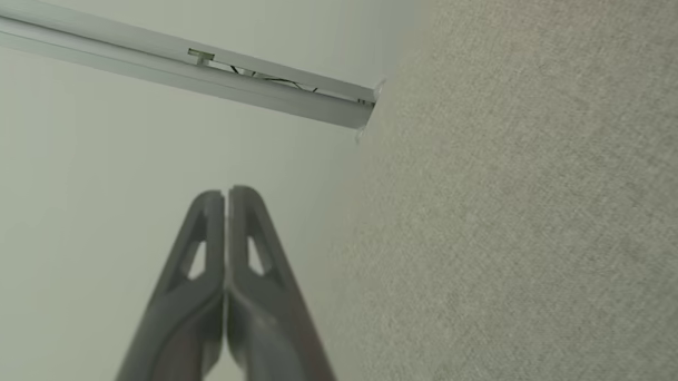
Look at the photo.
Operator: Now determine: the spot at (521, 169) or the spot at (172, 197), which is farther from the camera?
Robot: the spot at (172, 197)
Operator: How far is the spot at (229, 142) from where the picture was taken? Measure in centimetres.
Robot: 78.3 centimetres
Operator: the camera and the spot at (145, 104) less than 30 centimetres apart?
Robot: nope
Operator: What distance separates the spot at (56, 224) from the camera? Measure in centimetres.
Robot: 79.3 centimetres
